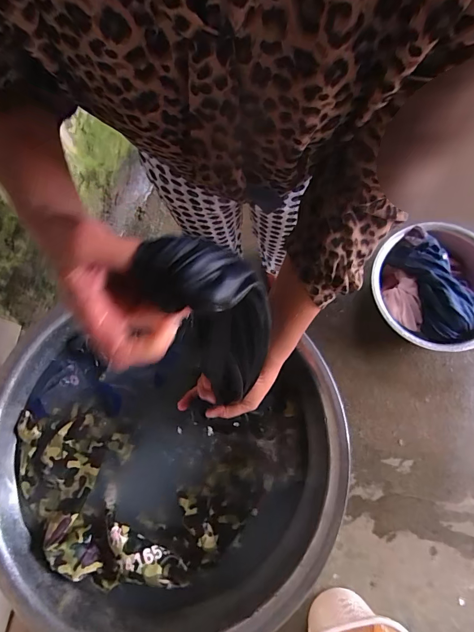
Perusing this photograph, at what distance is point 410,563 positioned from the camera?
42.99 inches

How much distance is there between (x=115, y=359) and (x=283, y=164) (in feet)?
0.684

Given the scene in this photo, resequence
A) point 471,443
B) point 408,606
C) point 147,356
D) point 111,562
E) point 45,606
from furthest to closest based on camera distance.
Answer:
point 471,443, point 408,606, point 111,562, point 45,606, point 147,356

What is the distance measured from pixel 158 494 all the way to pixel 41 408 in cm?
29.2

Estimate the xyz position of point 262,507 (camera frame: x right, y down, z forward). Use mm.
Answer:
(49, 366, 685)

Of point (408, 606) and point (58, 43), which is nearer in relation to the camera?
point (58, 43)

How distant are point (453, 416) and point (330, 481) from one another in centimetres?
77.7

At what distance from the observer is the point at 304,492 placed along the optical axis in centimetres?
67.6

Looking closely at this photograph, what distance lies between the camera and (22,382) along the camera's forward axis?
0.713 meters

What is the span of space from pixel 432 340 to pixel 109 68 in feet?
3.773

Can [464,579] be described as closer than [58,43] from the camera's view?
No

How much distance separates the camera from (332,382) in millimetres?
630

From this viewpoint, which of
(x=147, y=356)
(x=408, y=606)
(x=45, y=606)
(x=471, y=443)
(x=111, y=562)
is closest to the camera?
(x=147, y=356)

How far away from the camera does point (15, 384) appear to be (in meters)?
0.702

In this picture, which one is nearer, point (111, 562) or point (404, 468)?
point (111, 562)

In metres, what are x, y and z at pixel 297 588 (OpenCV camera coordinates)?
(0.096, 0.435, 0.574)

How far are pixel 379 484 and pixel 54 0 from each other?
1287 mm

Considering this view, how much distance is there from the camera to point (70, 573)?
638mm

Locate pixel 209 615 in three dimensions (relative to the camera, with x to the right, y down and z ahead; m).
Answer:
(-0.048, 0.516, 0.619)

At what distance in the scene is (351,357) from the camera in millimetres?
1250

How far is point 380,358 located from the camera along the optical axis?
1.218m

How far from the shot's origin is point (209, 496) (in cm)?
69.6

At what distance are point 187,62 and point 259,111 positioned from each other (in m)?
0.058
